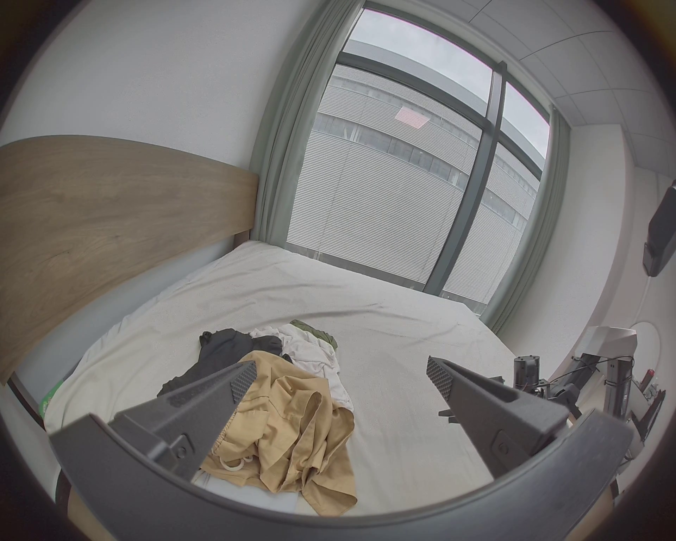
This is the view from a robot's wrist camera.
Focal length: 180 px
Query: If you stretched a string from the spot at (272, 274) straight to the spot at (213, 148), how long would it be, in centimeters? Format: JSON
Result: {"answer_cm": 70.0}
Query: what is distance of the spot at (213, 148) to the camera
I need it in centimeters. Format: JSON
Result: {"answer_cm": 66.9}
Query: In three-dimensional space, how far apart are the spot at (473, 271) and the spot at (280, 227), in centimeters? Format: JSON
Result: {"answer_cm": 171.6}
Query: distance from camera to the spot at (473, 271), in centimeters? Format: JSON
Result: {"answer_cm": 145.6}
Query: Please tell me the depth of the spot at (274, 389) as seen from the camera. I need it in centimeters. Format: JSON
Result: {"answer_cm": 31.4}
